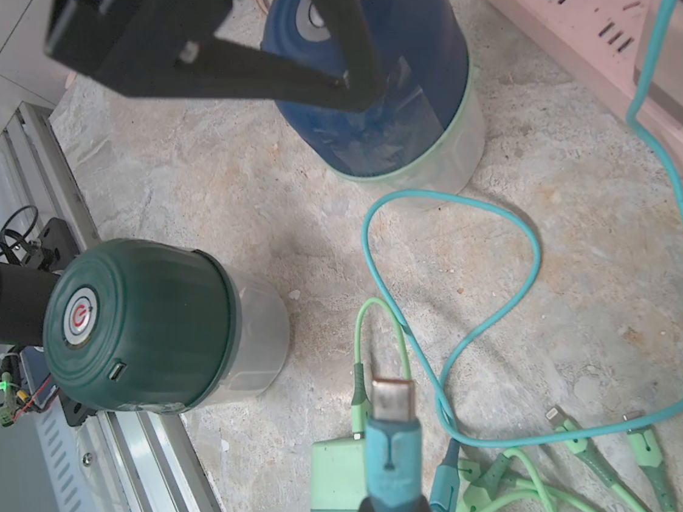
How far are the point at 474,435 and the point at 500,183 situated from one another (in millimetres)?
133

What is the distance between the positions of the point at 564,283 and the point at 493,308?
3.9 cm

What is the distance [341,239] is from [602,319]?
0.164 meters

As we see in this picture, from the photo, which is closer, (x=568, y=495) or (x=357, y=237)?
(x=568, y=495)

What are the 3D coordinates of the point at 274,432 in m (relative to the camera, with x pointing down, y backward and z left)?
(0.110, -0.275, 0.043)

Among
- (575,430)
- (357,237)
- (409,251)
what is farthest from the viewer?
(357,237)

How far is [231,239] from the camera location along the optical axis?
1.105 feet

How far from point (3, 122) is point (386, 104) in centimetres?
63.9

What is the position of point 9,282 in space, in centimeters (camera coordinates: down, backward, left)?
(2.1, -36.8, 26.6)

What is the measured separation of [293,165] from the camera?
0.321 meters

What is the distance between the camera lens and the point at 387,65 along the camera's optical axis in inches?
6.21

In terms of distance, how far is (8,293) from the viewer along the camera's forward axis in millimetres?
364

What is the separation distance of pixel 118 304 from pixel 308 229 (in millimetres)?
131

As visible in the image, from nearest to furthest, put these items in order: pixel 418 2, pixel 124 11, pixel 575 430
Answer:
1. pixel 124 11
2. pixel 418 2
3. pixel 575 430

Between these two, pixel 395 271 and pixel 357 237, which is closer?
pixel 395 271

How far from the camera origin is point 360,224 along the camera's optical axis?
27.6cm

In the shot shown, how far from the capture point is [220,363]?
0.748 feet

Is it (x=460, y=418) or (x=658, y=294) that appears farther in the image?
(x=460, y=418)

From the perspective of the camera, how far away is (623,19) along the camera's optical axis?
0.620 ft

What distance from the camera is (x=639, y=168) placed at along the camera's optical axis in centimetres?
19.5

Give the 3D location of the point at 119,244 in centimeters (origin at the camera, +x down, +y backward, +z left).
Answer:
(-0.5, -22.0, 10.9)

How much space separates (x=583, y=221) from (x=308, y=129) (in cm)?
14.7

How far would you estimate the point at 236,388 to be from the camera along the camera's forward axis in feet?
0.837
